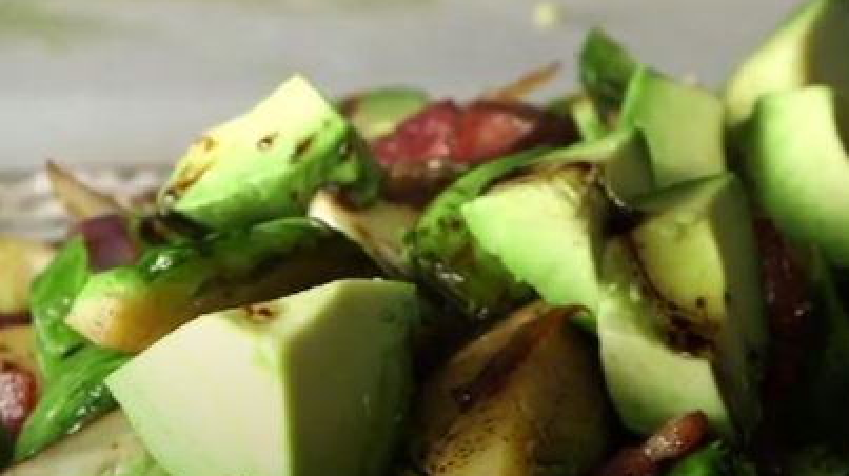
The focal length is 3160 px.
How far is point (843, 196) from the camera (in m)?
0.421
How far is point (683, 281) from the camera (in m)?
0.395
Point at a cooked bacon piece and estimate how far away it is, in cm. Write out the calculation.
Pixel: (460, 144)
Endpoints: (382, 165), (563, 116)
Size in pixels = √((563 − 382)² + (165 − 116)²) = 188 px
Actual size ≈ 2.6 cm
Distance = focal length × actual size / size in pixels = 3160 × 2.6 / 188 = 43.7 cm
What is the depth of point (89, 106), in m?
0.577
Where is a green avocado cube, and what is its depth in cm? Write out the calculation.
Pixel: (283, 399)
Endpoints: (131, 422), (409, 378)
Size in pixels = √((409 − 131)² + (422 − 378)²) = 281 px
Actual size ≈ 3.3 cm
Distance = focal length × actual size / size in pixels = 3160 × 3.3 / 281 = 37.1 cm
